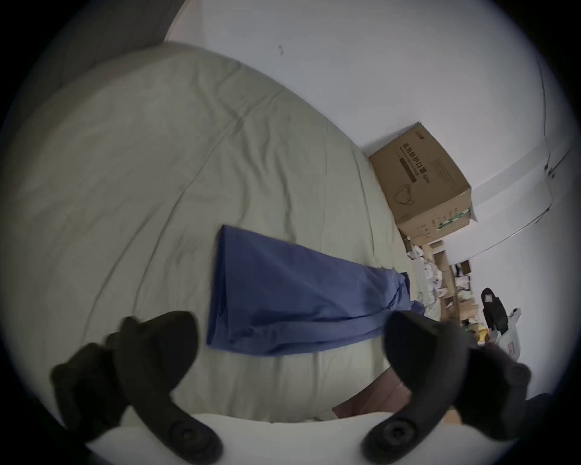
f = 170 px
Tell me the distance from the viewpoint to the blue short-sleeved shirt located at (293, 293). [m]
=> Close to 0.217 metres.
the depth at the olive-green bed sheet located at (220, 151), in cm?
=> The camera is 24.2 centimetres from the olive-green bed sheet located at (220, 151).
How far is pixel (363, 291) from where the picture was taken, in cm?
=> The depth is 32.6 centimetres.
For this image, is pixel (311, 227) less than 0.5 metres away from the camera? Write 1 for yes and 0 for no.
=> 1
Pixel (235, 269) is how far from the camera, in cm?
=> Its depth is about 18.4 centimetres.
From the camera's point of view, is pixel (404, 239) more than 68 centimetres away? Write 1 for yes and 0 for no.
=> 1
